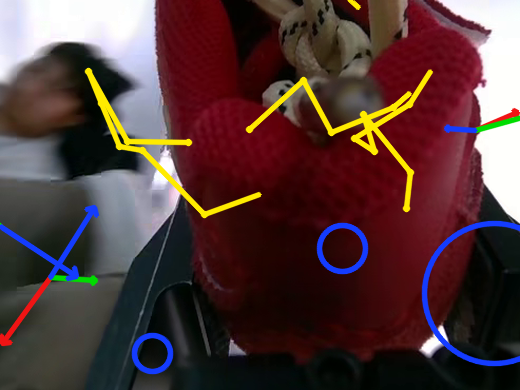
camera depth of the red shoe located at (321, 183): 0.05 m
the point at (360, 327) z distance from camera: 0.06 m
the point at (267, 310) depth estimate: 0.06 m
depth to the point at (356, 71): 0.06 m
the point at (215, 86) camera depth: 0.07 m
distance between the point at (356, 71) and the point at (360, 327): 0.04 m
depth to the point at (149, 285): 0.07 m
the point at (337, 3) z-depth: 0.07 m
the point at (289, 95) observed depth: 0.06 m
